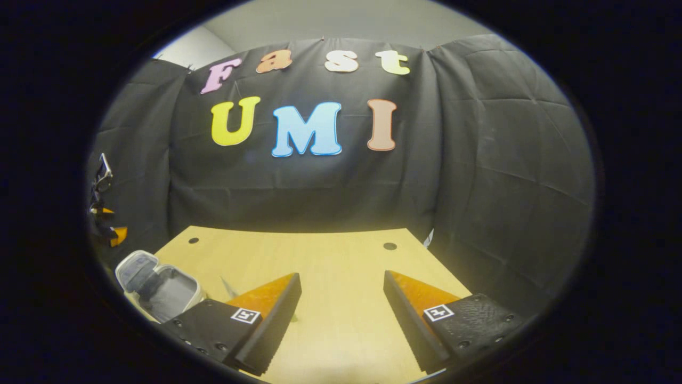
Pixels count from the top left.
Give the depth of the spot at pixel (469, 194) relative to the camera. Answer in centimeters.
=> 66.6 cm
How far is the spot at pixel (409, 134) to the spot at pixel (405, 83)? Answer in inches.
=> 17.4 in
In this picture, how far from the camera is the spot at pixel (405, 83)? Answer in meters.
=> 0.824 m
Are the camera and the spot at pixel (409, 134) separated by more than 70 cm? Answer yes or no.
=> yes
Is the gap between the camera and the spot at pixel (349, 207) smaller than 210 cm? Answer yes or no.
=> yes
